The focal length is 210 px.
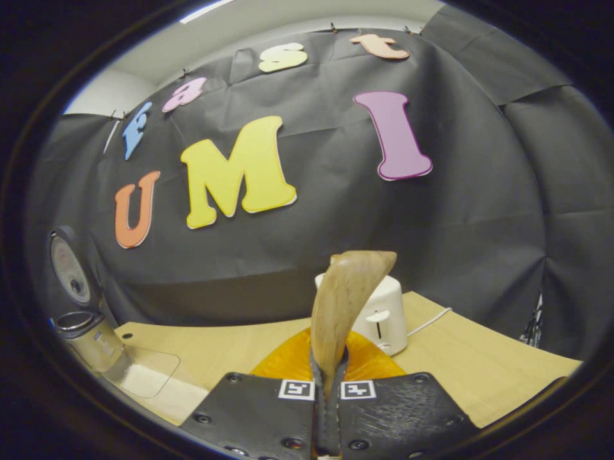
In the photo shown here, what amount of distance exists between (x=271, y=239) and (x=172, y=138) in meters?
0.62

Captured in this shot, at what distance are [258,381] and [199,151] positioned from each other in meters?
0.70

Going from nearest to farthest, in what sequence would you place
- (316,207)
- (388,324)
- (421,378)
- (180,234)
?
1. (421,378)
2. (388,324)
3. (316,207)
4. (180,234)

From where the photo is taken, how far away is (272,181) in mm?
520

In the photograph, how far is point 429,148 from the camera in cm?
47.2

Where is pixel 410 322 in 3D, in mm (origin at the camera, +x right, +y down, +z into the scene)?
(237, 238, 398)

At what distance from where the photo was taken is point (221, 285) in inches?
21.59

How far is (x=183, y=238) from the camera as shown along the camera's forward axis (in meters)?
0.56

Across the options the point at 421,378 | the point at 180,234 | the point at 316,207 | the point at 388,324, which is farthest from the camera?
the point at 180,234

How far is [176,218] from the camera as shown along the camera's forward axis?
0.57 meters

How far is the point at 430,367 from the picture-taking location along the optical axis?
0.22 meters

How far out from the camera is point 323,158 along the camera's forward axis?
1.648ft

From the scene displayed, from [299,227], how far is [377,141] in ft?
1.05

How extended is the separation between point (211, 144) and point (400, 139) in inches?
21.57

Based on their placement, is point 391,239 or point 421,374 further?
point 391,239

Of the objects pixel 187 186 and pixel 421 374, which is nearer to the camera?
pixel 421 374

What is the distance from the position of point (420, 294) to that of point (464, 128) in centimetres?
62.5

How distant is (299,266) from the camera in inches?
20.63

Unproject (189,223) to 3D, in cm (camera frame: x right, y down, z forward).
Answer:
(-35.3, -3.1, 56.2)

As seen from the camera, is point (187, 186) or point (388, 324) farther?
point (187, 186)

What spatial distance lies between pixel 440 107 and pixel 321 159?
0.45 m

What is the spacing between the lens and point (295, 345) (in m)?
0.10

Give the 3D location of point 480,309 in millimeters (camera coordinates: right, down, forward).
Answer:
(532, 265, 435)
